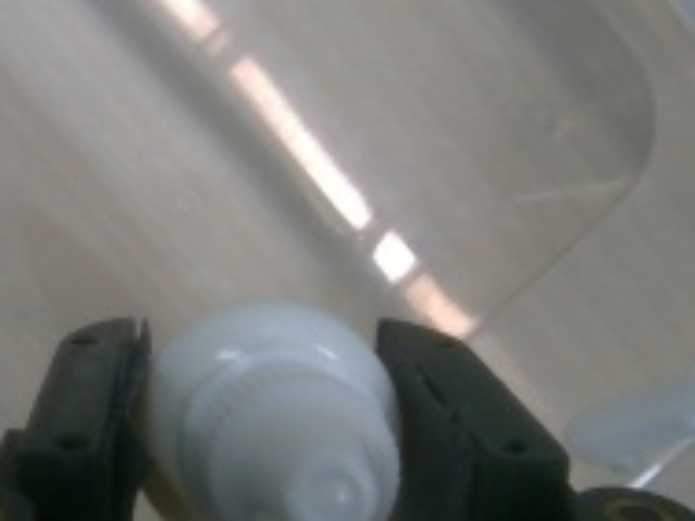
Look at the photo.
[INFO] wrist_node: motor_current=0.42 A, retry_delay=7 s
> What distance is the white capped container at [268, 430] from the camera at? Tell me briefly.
73 millimetres or so.
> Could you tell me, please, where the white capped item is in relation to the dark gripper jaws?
Between the two jaws
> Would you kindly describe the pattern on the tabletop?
Faint wood-like grain
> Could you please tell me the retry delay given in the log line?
The retry delay is 7 s.
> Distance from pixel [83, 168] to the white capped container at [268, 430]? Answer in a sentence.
I'd say 135 millimetres.
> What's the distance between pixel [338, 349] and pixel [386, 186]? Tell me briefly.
Somewhere around 121 millimetres.
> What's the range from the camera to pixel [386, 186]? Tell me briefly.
Maybe 207 millimetres.
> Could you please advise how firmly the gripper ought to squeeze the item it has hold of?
Gently, to avoid squashing it
